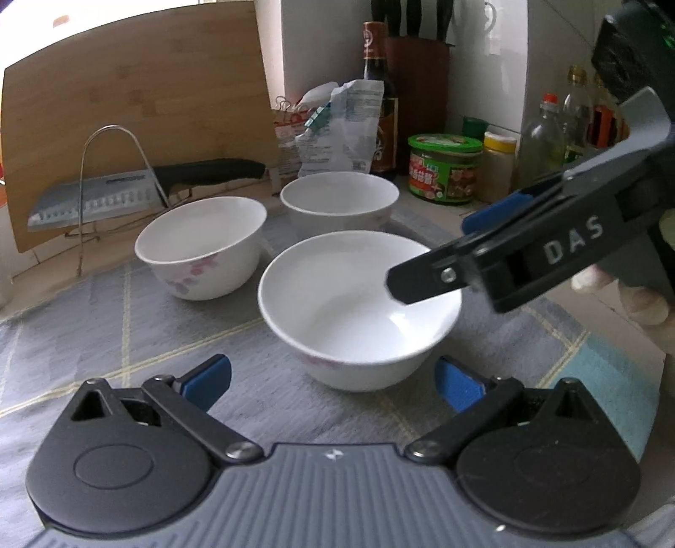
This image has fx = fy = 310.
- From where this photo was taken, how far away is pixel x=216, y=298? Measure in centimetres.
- Approximately 24.4 cm.
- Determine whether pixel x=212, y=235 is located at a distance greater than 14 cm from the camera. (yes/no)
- Yes.
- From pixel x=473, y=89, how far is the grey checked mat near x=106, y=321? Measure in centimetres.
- Approximately 56.9 cm.
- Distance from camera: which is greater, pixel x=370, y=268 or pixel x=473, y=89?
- Pixel x=473, y=89.
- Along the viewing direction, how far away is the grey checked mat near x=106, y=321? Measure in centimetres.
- Approximately 22.0 cm.
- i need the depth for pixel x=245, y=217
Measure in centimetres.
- Approximately 27.0 cm.
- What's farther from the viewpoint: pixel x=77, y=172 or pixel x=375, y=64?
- Pixel x=375, y=64.
